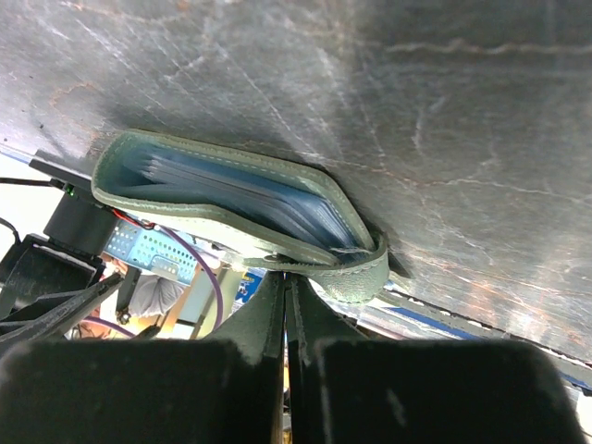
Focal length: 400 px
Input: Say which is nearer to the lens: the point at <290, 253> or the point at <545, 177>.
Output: Closer: the point at <545, 177>
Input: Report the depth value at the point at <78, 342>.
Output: Roughly 3.4 centimetres from the viewpoint.
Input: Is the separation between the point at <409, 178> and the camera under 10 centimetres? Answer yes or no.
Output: yes
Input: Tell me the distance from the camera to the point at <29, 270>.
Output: The depth is 37.4 centimetres.
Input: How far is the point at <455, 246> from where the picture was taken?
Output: The depth is 9.7 centimetres.
